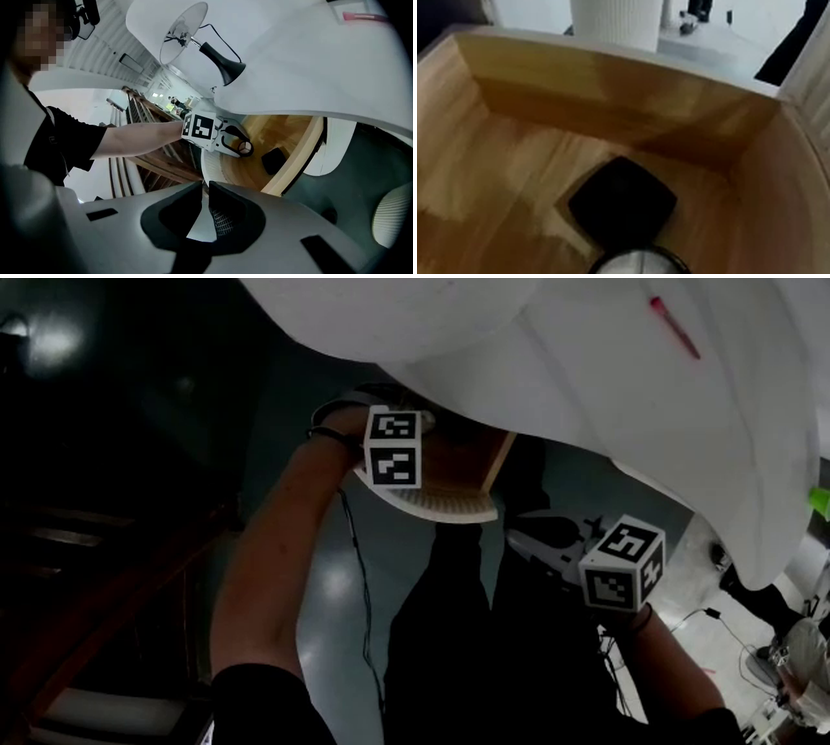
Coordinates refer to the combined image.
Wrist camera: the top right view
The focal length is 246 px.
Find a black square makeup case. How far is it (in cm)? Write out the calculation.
Location: (623, 202)
Edge pixels: (586, 178), (656, 236)
Size in pixels = sqrt((656 - 586)^2 + (236 - 178)^2) = 91 px
Real size ≈ 7.4 cm
Depth = focal length * real size / size in pixels = 246 * 7.4 / 91 = 20.0 cm
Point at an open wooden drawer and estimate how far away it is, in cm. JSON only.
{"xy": [434, 193], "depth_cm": 19.2}
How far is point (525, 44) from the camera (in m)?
0.167
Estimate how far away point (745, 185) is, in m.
0.208
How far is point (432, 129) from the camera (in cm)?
18.1
